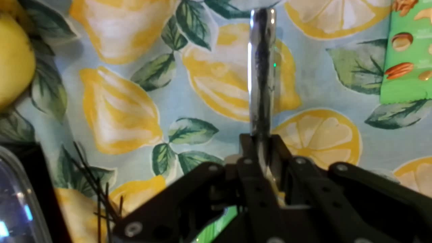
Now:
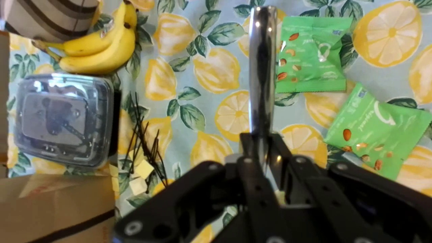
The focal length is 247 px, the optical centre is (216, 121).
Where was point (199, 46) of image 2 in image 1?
[191, 26]
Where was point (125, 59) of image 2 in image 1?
[21, 84]
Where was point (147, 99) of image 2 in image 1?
[106, 154]
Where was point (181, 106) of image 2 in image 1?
[181, 155]
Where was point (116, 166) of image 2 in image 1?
out of view
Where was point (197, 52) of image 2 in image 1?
[188, 41]
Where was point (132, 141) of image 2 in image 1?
[101, 231]
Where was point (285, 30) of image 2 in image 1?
out of view
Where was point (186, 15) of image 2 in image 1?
out of view
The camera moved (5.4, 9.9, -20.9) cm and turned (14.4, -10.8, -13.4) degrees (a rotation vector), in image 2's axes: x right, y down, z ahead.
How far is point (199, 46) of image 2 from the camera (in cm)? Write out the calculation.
Same point in image 1: (191, 26)
Lens distortion: small
With the camera's turn undone = (191, 26) rotated by (-14.4, 10.8, 13.4) degrees = (252, 94)
Parallax in x = 252 - 199 = 53 px
Pixels from centre = 252 - 216 = 36 px
Depth = (focal length * move right - pixels from centre * move ahead) / parallax = (247 * 5.4 - 36 * (-20.9)) / 53 = (1333.8 - (-752.4)) / 53 = 2086.2 / 53 = 39.4 cm
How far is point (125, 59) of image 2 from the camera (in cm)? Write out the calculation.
Same point in image 1: (21, 84)
Lens distortion: small
With the camera's turn undone = (21, 84) rotated by (-14.4, 10.8, 13.4) degrees = (96, 113)
Parallax in y = 113 - 59 = 54 px
Pixels from centre = 113 - 121 = -8 px
Depth = (focal length * move down - pixels from centre * move ahead) / parallax = (247 * 9.9 - (-8) * (-20.9)) / 54 = (2445.3 - 167.2) / 54 = 2278.1 / 54 = 42.2 cm
